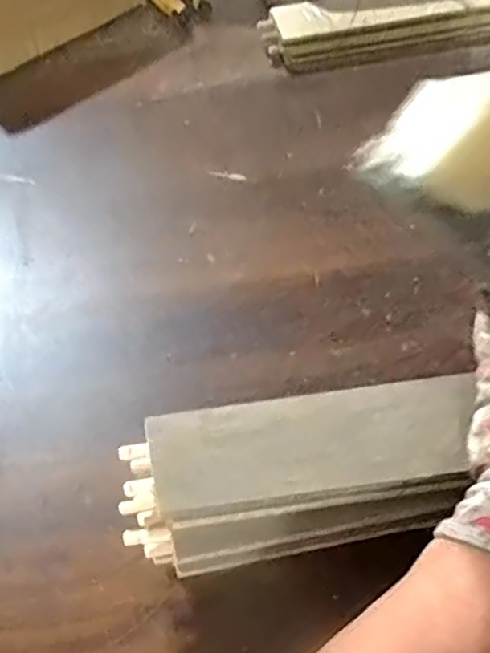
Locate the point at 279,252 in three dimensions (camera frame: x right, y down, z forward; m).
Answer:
(0.028, -0.064, 0.611)

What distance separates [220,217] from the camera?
0.629 meters

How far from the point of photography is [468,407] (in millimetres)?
346

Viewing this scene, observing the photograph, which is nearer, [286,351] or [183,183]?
[286,351]

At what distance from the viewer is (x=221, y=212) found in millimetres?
632

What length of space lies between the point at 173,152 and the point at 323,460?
43.8 cm

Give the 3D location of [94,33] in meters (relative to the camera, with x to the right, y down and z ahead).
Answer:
(-0.180, -0.331, 0.759)

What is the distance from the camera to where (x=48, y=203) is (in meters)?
0.625

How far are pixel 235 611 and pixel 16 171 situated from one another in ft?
1.579

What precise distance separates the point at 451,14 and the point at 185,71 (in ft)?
0.953

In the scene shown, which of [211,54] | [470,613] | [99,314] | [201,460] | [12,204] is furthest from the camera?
[211,54]

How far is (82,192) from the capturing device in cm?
63.9

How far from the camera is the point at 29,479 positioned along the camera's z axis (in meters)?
0.463

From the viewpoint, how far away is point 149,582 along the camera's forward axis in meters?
0.427

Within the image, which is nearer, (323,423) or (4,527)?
(323,423)

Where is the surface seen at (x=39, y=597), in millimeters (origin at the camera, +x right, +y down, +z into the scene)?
(-149, 198, 410)

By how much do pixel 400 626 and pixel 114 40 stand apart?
0.707m

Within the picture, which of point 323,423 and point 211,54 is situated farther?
point 211,54

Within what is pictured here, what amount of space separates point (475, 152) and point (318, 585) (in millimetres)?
334

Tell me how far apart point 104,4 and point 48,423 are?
50.7 cm

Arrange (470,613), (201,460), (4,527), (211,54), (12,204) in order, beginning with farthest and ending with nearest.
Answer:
(211,54), (12,204), (4,527), (201,460), (470,613)

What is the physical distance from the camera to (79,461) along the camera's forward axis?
47.3cm

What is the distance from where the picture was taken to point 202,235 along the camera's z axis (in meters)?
0.618
